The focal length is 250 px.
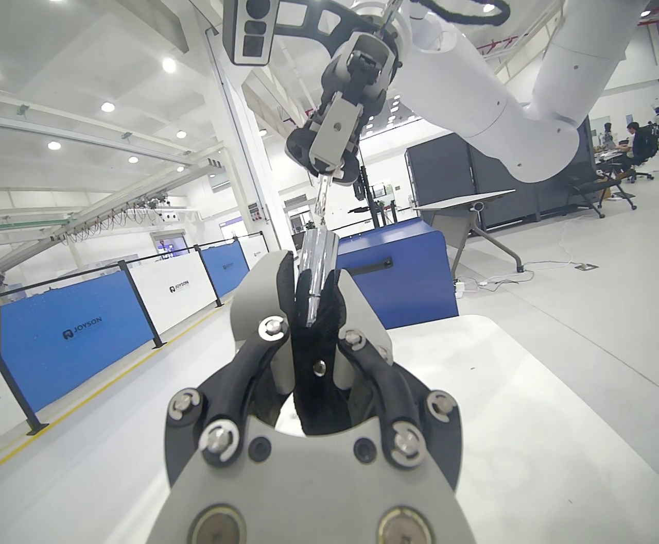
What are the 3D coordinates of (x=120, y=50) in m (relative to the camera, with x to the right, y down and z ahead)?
(-2.594, -3.005, 2.953)

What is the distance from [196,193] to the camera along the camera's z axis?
6502 millimetres

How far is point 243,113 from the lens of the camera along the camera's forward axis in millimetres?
4582

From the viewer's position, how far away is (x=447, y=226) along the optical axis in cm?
252.8

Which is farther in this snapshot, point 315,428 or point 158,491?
point 158,491

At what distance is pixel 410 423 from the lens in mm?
64

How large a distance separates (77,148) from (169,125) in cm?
164.2

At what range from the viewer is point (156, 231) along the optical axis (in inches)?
227.53

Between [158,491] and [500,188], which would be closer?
[158,491]

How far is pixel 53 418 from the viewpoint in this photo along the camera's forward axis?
199.9cm

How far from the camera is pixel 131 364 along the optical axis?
2.87 meters

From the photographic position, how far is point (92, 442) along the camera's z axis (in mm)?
1518

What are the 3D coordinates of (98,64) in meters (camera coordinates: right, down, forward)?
(-2.931, -2.860, 2.967)

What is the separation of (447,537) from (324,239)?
11.0 cm

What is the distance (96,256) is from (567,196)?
831.0 centimetres

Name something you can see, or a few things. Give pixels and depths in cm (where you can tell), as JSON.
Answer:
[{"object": "silver lock", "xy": [317, 268], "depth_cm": 12.1}, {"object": "key", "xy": [322, 200]}]

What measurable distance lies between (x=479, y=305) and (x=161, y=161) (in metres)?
6.52

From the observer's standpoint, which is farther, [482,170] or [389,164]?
[389,164]
